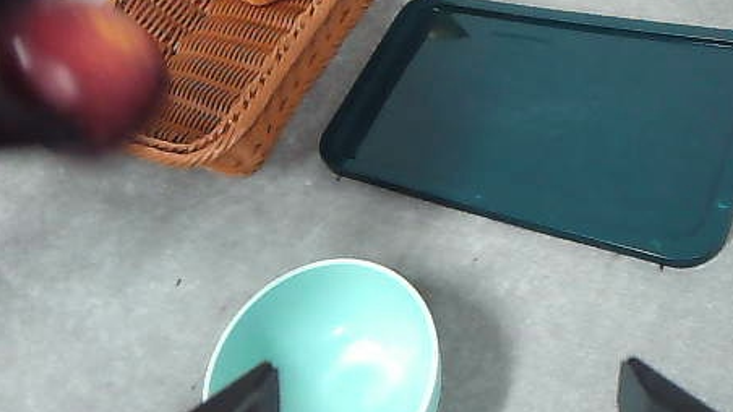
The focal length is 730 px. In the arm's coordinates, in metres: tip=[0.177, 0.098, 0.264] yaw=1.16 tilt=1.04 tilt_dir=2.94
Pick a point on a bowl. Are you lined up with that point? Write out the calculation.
Bowl: pixel (330, 373)
Where the gripper would land if lowered vertically: below the picture
Offset right in the picture: about -0.146 m
Offset up in the picture: about 0.117 m
Picture right, in the arm's axes = (cos(yaw), sin(yaw)) = (cos(1.16), sin(1.16)) = (0.399, 0.917)
Picture up, in the arm's axes = (-sin(yaw), cos(yaw)) = (-0.917, 0.399)
Move = offset right * picture right + offset up * picture up = -0.146 * (0.399, 0.917) + 0.117 * (-0.917, 0.399) = (-0.166, -0.087) m
Goal = tip + move = (0.177, 0.098) + (-0.166, -0.087) = (0.011, 0.011) m
Length of the move = sqrt((-0.166)^2 + (-0.087)^2) = 0.187 m
Lined up (within 0.02 m)? 0.187 >= 0.02, so no
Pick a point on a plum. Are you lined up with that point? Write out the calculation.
Plum: pixel (85, 64)
Where the gripper would land if lowered vertically: below the picture
Offset right in the picture: about -0.135 m
Offset up in the picture: about 0.135 m
Picture right, in the arm's axes = (cos(yaw), sin(yaw)) = (cos(1.16), sin(1.16)) = (0.399, 0.917)
Picture up, in the arm's axes = (-sin(yaw), cos(yaw)) = (-0.917, 0.399)
Move = offset right * picture right + offset up * picture up = -0.135 * (0.399, 0.917) + 0.135 * (-0.917, 0.399) = (-0.178, -0.070) m
Goal = tip + move = (0.177, 0.098) + (-0.178, -0.070) = (-0.001, 0.028) m
Length of the move = sqrt((-0.178)^2 + (-0.070)^2) = 0.191 m
Lined up (within 0.02 m)? 0.191 >= 0.02, so no
